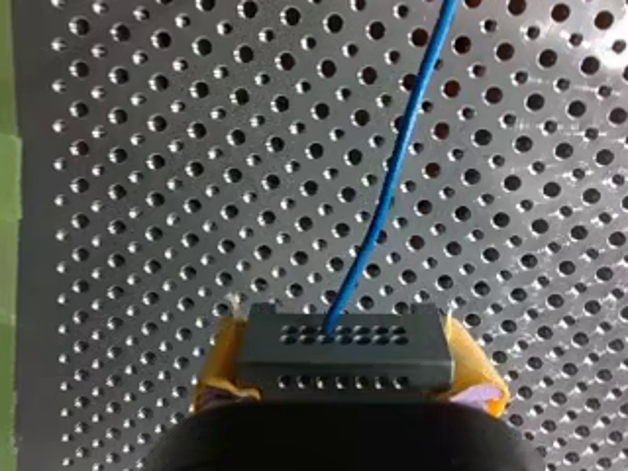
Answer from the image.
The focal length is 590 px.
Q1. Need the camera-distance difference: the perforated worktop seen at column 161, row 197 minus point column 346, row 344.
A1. 20.9cm.

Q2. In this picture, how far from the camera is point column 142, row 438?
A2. Around 38.0cm.

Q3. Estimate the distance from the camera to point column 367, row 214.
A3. Depth: 31.6cm.

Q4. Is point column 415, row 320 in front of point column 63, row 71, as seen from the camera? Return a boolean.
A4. True

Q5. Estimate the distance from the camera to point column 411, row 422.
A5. It's roughly 7.8cm from the lens.

